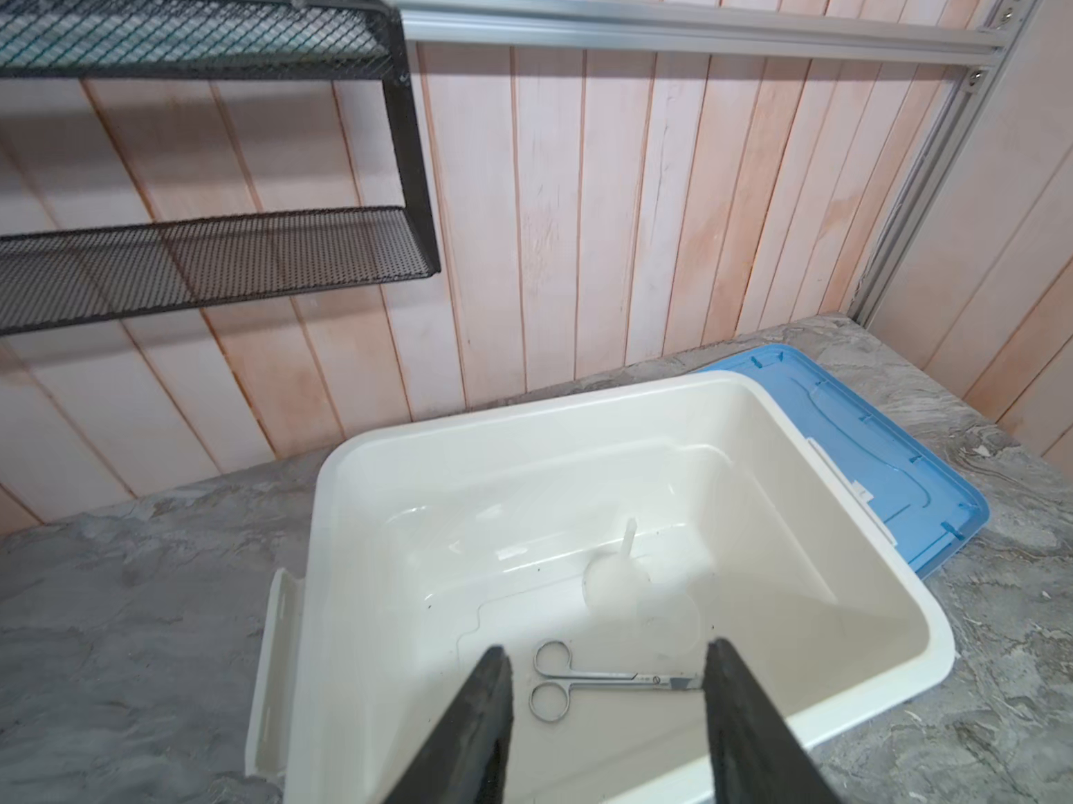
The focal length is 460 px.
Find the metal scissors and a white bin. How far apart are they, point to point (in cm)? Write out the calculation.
Metal scissors: at (562, 681), depth ≈ 37.3 cm
White bin: at (465, 517), depth ≈ 37.5 cm
Offset across the image ≈ 14.6 cm
Depth offset = 37.5 − 37.3 = 0.2 cm
Distance = √(offset across the image² + depth offset²) = √(14.6² + 0.2²) = 14.6 cm
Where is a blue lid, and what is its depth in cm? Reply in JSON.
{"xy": [931, 508], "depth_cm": 52.7}
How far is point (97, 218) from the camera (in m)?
0.329
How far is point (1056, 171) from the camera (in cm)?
58.8
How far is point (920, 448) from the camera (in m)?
0.582
